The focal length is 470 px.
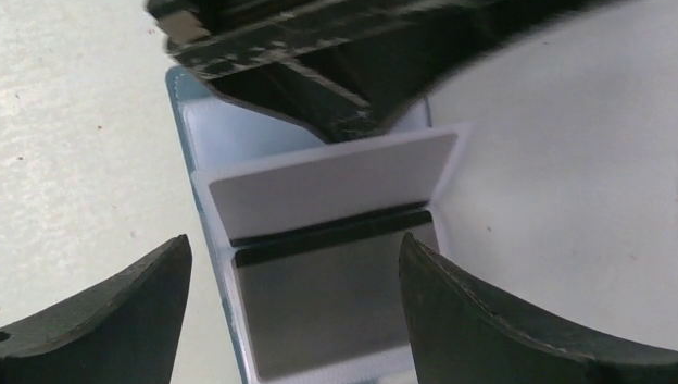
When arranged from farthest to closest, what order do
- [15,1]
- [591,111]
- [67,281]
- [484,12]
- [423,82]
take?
[591,111] > [67,281] > [15,1] > [423,82] > [484,12]

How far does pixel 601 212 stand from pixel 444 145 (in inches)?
3.74

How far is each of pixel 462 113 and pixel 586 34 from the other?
0.066 m

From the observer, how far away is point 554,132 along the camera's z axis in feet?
0.739

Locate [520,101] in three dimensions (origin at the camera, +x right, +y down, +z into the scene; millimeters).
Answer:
(81, -40, 218)

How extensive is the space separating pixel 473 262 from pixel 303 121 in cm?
12.7

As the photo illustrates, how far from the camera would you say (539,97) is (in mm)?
219

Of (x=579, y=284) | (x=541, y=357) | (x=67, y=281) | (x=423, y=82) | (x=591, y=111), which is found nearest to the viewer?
(x=541, y=357)

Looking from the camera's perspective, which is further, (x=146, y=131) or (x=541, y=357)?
(x=146, y=131)

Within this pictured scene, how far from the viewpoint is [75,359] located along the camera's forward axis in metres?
0.068

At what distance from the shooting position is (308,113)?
0.143 meters

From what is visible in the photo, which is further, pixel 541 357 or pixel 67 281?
pixel 67 281

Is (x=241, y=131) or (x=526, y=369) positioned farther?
(x=241, y=131)

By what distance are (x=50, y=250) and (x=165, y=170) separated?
59 mm

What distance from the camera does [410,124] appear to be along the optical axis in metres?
0.201

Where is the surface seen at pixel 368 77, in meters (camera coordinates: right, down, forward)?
(0.007, -0.030, 0.123)

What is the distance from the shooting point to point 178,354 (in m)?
0.208

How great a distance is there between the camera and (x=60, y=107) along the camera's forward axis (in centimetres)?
17.3

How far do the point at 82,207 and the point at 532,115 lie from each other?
201 mm

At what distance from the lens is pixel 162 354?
11.3cm

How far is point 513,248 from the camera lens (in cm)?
23.5

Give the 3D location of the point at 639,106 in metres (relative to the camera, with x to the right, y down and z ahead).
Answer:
(0.141, -0.040, 0.232)

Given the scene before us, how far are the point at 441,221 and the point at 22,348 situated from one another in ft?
0.601
